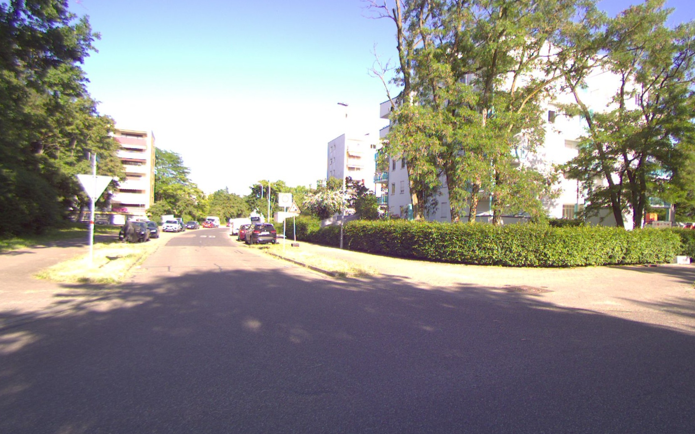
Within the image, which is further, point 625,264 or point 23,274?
point 625,264

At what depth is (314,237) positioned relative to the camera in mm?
32203

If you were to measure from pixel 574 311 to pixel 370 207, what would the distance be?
33.1 metres

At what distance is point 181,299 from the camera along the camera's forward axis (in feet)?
27.3

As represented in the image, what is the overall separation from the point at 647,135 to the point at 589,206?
18.4ft

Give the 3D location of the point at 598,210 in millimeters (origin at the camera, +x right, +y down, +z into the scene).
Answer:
(19353, -480, 30960)

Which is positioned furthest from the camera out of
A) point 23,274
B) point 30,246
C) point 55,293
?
point 30,246

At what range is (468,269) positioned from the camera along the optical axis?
14.1 meters

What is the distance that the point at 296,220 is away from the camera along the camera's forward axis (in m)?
35.4

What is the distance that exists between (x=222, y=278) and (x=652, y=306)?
1036cm

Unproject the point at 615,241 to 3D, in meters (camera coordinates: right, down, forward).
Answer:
(10.85, 0.94, 16.19)

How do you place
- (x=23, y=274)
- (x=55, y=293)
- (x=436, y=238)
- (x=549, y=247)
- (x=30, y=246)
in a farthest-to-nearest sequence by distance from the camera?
(x=30, y=246) > (x=436, y=238) > (x=549, y=247) > (x=23, y=274) > (x=55, y=293)

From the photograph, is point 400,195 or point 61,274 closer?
point 61,274

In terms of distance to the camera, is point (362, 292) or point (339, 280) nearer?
point (362, 292)

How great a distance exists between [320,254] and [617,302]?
1205 cm

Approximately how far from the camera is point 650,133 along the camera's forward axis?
886 inches

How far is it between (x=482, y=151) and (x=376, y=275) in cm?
928

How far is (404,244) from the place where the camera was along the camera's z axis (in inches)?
737

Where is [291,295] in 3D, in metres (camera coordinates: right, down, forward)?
(-1.17, 1.60, 8.77)

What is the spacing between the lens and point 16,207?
77.7 feet

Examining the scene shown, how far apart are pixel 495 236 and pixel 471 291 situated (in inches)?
230

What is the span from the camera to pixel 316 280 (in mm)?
11578

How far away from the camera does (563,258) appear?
1515 centimetres
